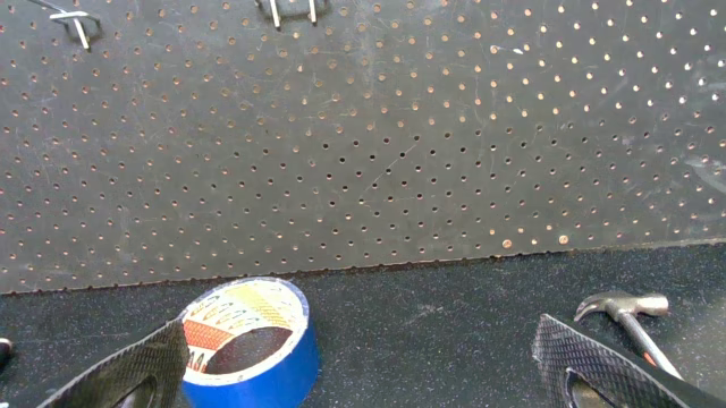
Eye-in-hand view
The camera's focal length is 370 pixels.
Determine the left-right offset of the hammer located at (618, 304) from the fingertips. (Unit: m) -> Right 0.186 meters
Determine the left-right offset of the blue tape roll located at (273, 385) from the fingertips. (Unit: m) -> Left 0.053 meters
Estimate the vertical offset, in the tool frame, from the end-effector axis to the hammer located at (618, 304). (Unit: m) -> Down 0.116 meters
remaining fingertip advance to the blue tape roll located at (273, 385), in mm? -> Approximately 69 millimeters
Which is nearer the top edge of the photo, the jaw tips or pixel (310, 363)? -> The jaw tips
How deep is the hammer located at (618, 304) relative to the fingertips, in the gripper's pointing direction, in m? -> Approximately 0.134 meters
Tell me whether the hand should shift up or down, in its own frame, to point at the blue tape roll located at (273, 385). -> Down
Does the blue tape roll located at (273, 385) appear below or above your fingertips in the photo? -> Below
